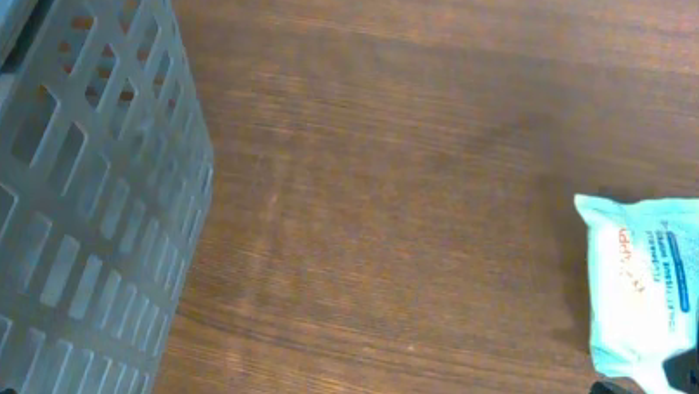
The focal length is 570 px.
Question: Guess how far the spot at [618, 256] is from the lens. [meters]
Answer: Around 0.355 meters.

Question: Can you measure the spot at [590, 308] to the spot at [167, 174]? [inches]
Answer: Around 11.2 inches.

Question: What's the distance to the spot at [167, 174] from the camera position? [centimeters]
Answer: Around 32.2 centimeters.

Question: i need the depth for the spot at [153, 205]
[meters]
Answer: Around 0.306 meters.

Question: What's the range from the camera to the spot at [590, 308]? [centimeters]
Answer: Around 37.8 centimeters.

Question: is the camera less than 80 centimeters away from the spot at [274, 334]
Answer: Yes.

